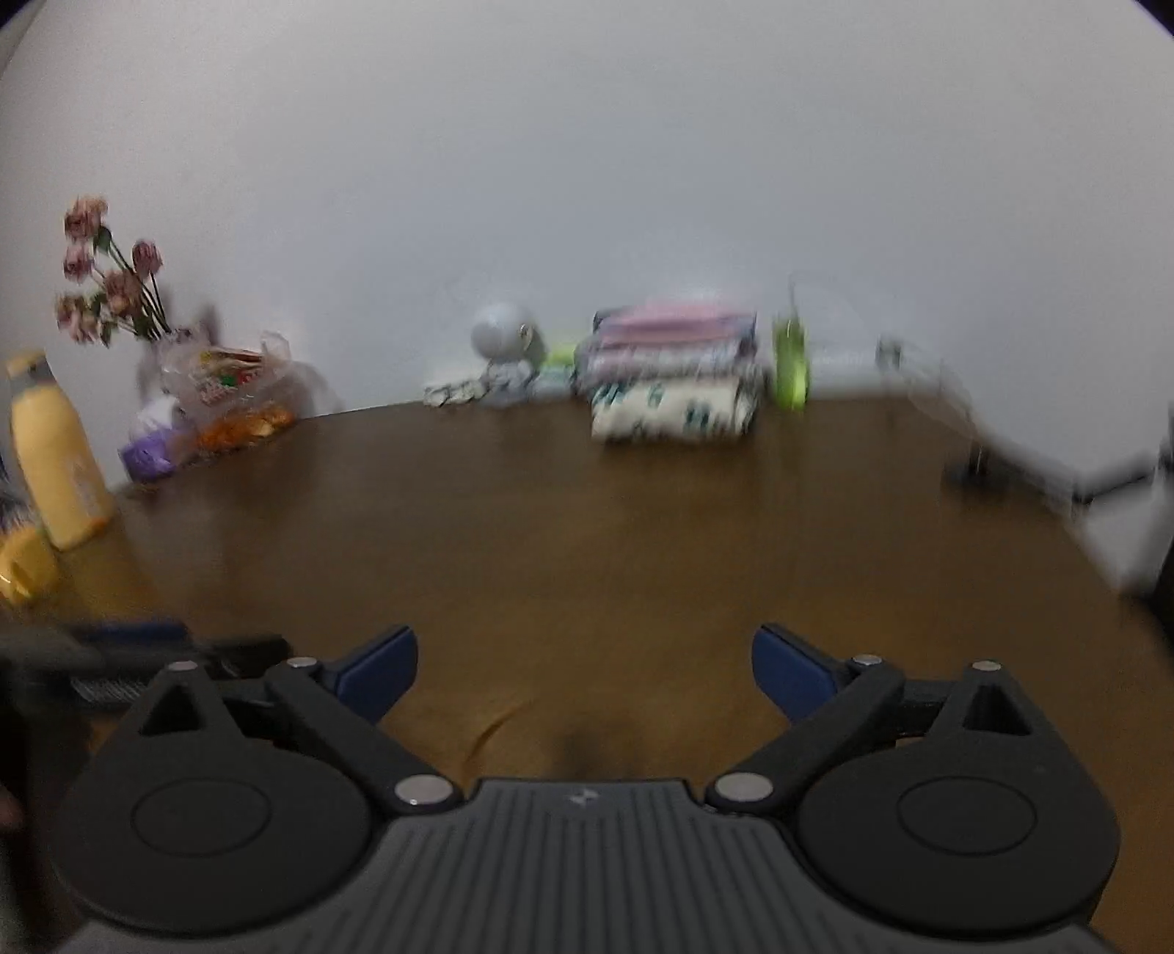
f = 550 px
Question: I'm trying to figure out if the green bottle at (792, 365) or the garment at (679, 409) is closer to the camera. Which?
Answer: the garment

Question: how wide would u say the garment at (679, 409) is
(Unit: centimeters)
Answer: 5.3 cm

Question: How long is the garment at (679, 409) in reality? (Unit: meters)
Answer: 0.149 m

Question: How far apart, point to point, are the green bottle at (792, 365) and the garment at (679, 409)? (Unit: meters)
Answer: 0.167 m

